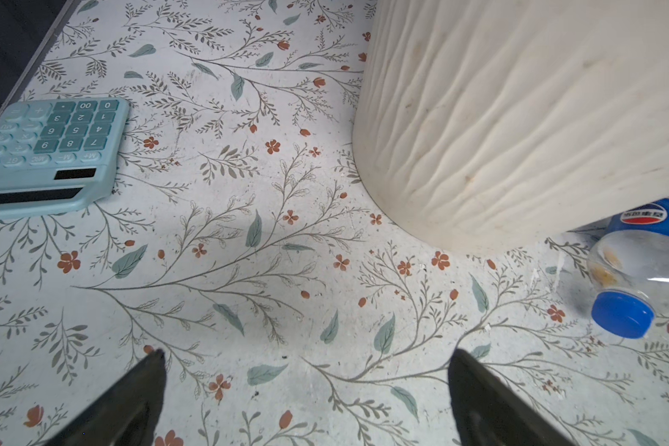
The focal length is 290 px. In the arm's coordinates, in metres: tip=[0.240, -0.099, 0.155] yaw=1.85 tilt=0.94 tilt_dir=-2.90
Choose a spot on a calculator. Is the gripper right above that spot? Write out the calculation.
Calculator: pixel (41, 168)
Where the gripper would land: (293, 366)
Gap right in the image ≈ -0.228 m
Gap up in the image ≈ 0.148 m
Image right, in the arm's axes = (cos(yaw), sin(yaw)) = (cos(1.85), sin(1.85)) = (-0.276, 0.961)
Image up, in the arm's axes = (-sin(yaw), cos(yaw)) = (-0.961, -0.276)
Move = gap right × image right + gap up × image up = -0.228 × (-0.276, 0.961) + 0.148 × (-0.961, -0.276) = (-0.079, -0.260) m
New position = tip + move = (0.240, -0.099) + (-0.079, -0.260) = (0.161, -0.359) m
Length of the move = √((-0.079)² + (-0.260)²) = 0.272 m
Lined up (within 0.02 m)? 0.272 ≥ 0.02, so no
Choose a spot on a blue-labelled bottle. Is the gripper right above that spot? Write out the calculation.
Blue-labelled bottle: pixel (645, 261)
Where the gripper would land: (293, 366)
Gap right in the image ≈ 0.274 m
Gap up in the image ≈ 0.067 m
Image right, in the arm's axes = (cos(yaw), sin(yaw)) = (cos(1.85), sin(1.85)) = (-0.276, 0.961)
Image up, in the arm's axes = (-sin(yaw), cos(yaw)) = (-0.961, -0.276)
Move = gap right × image right + gap up × image up = 0.274 × (-0.276, 0.961) + 0.067 × (-0.961, -0.276) = (-0.140, 0.245) m
New position = tip + move = (0.240, -0.099) + (-0.140, 0.245) = (0.100, 0.146) m
Length of the move = √((-0.140)² + 0.245²) = 0.282 m
Lined up (within 0.02 m)? 0.282 ≥ 0.02, so no
